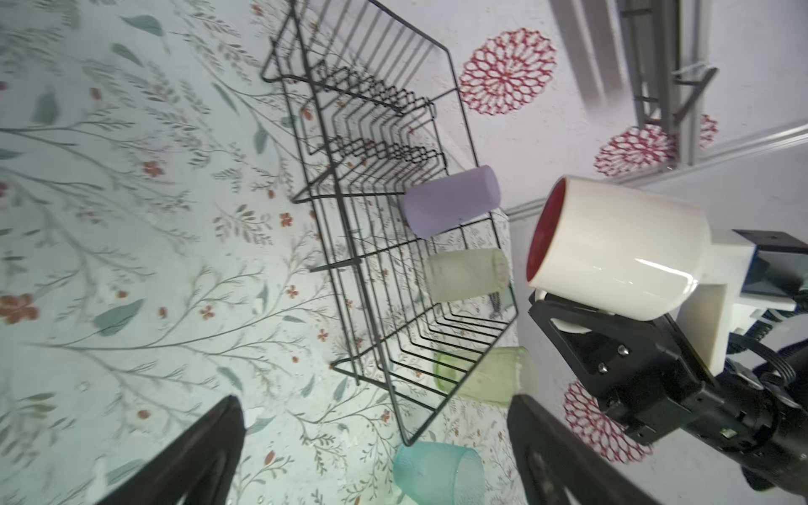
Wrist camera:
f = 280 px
- With respect to the gripper, is the lilac cup near (450, 201) located on the left or on the right?
= right
- How far should the end effector advance along its axis to be level with the lilac cup near (450, 201) in millimeters? A rough figure will do.
= 341
- In 3D, how far are the fingertips from the beige cup near (465, 276) in millimeters? A rough figure will do.
= 355
